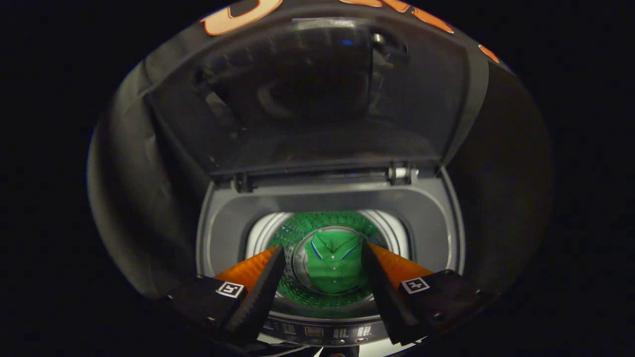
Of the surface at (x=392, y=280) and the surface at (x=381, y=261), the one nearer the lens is the surface at (x=392, y=280).
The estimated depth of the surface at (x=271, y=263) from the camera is 107mm.
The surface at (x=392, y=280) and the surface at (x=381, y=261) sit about 31mm from each other.
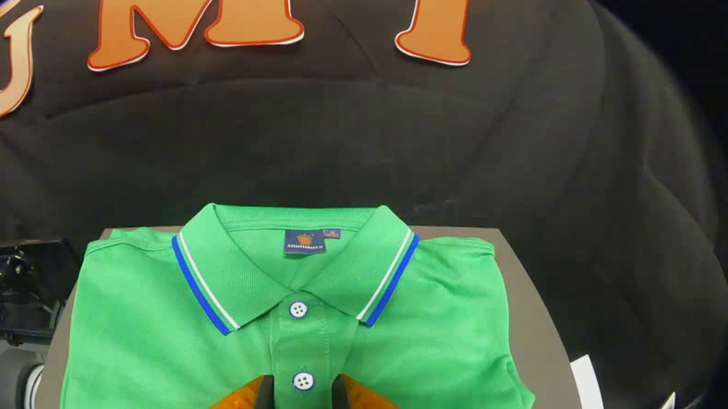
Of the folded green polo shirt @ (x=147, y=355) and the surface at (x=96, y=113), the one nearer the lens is the folded green polo shirt @ (x=147, y=355).
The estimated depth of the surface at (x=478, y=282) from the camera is 205mm.
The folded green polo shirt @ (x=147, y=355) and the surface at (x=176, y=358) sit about 20mm from each other.
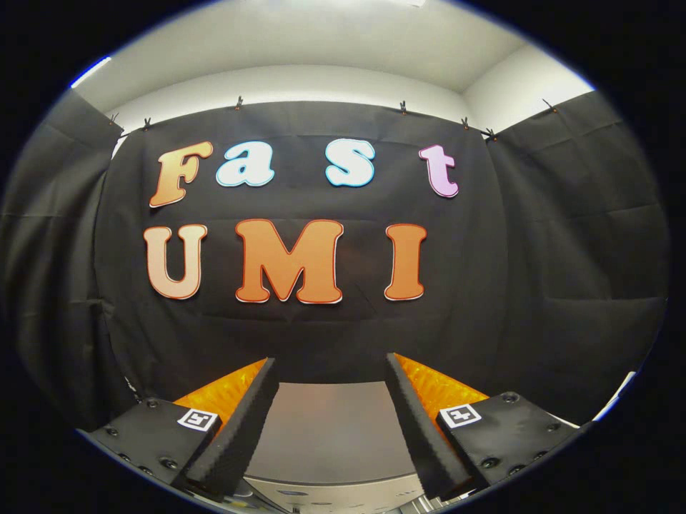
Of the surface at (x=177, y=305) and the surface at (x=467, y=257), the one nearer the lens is the surface at (x=177, y=305).
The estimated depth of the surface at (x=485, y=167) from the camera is 942mm.
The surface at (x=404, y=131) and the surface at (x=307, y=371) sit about 1247mm from each other.
